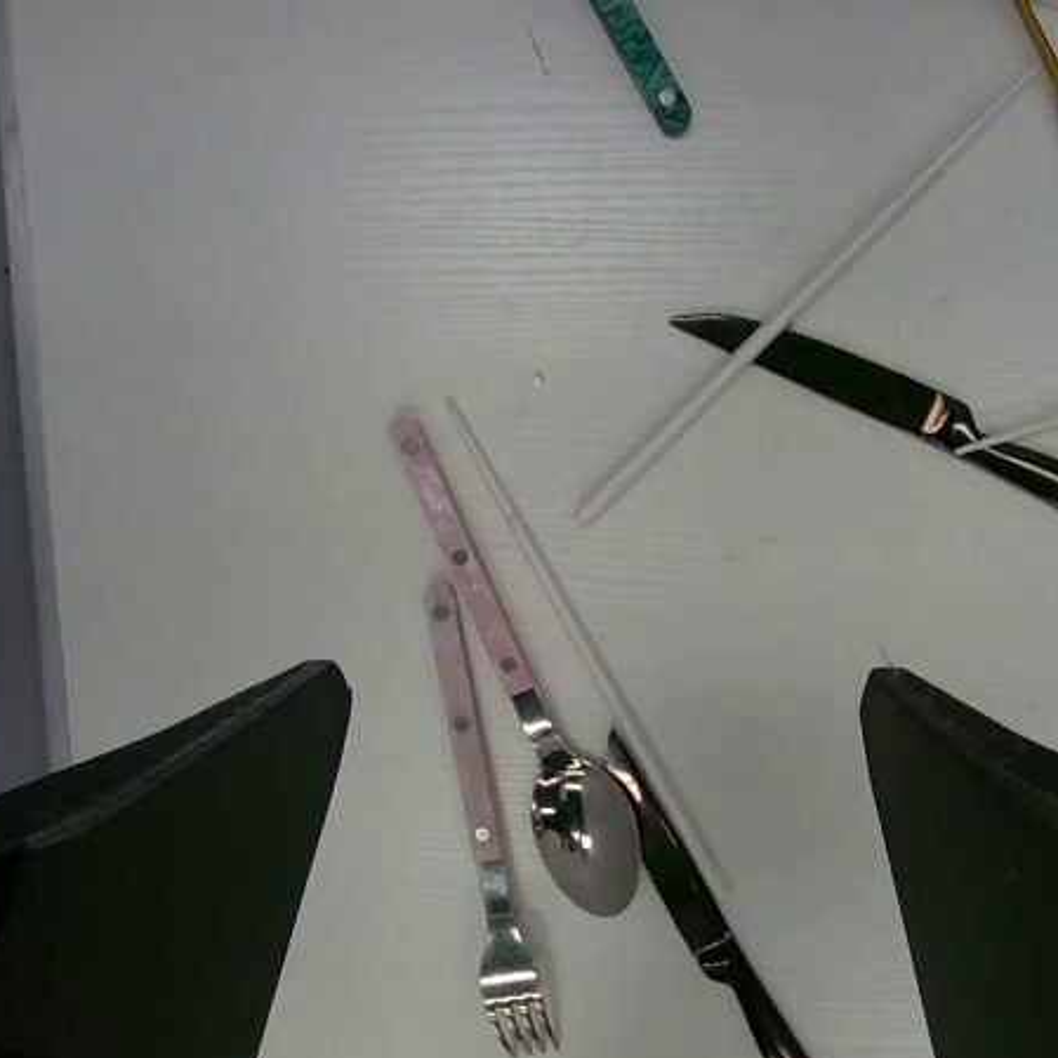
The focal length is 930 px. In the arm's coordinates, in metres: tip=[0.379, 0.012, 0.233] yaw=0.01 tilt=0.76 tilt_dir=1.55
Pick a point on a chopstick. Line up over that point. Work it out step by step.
Chopstick: pixel (564, 613)
Going straight down, the gripper lands at: (605, 553)
Gap right in the image ≈ -0.017 m
Gap up in the image ≈ -0.024 m
Image right, in the arm's axes = (cos(yaw), sin(yaw)) = (cos(0.01), sin(0.01)) = (1.000, 0.010)
Image up, in the arm's axes = (-sin(yaw), cos(yaw)) = (-0.010, 1.000)
Move = gap right × image right + gap up × image up = -0.017 × (1.000, 0.010) + (-0.024) × (-0.010, 1.000) = (-0.017, -0.024) m
Goal = tip + move = (0.379, 0.012) + (-0.017, -0.024) = (0.362, -0.012) m
Length of the move = √((-0.017)² + (-0.024)²) = 0.029 m
Lined up already (within 0.02 m)? 0.029 ≥ 0.02, so no
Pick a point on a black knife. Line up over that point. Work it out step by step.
Black knife: pixel (705, 931)
Going straight down, the gripper lands at: (605, 553)
Gap right in the image ≈ 0.042 m
Gap up in the image ≈ -0.160 m
Image right, in the arm's axes = (cos(yaw), sin(yaw)) = (cos(0.01), sin(0.01)) = (1.000, 0.010)
Image up, in the arm's axes = (-sin(yaw), cos(yaw)) = (-0.010, 1.000)
Move = gap right × image right + gap up × image up = 0.042 × (1.000, 0.010) + (-0.160) × (-0.010, 1.000) = (0.044, -0.160) m
Goal = tip + move = (0.379, 0.012) + (0.044, -0.160) = (0.423, -0.148) m
Length of the move = √(0.044² + (-0.160)²) = 0.166 m
Lined up already (within 0.02 m)? 0.166 ≥ 0.02, so no
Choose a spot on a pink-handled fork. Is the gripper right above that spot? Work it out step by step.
Pink-handled fork: pixel (474, 814)
Going straight down, the gripper lands at: (605, 553)
Gap right in the image ≈ -0.054 m
Gap up in the image ≈ -0.107 m
Image right, in the arm's axes = (cos(yaw), sin(yaw)) = (cos(0.01), sin(0.01)) = (1.000, 0.010)
Image up, in the arm's axes = (-sin(yaw), cos(yaw)) = (-0.010, 1.000)
Move = gap right × image right + gap up × image up = -0.054 × (1.000, 0.010) + (-0.107) × (-0.010, 1.000) = (-0.053, -0.108) m
Goal = tip + move = (0.379, 0.012) + (-0.053, -0.108) = (0.326, -0.096) m
Length of the move = √((-0.053)² + (-0.108)²) = 0.120 m
Lined up (within 0.02 m)? 0.120 ≥ 0.02, so no
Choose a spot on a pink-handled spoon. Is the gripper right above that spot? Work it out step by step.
Pink-handled spoon: pixel (510, 672)
Going straight down, the gripper lands at: (605, 553)
Gap right in the image ≈ -0.037 m
Gap up in the image ≈ -0.046 m
Image right, in the arm's axes = (cos(yaw), sin(yaw)) = (cos(0.01), sin(0.01)) = (1.000, 0.010)
Image up, in the arm's axes = (-sin(yaw), cos(yaw)) = (-0.010, 1.000)
Move = gap right × image right + gap up × image up = -0.037 × (1.000, 0.010) + (-0.046) × (-0.010, 1.000) = (-0.037, -0.046) m
Goal = tip + move = (0.379, 0.012) + (-0.037, -0.046) = (0.342, -0.034) m
Length of the move = √((-0.037)² + (-0.046)²) = 0.059 m
Lined up (within 0.02 m)? 0.059 ≥ 0.02, so no
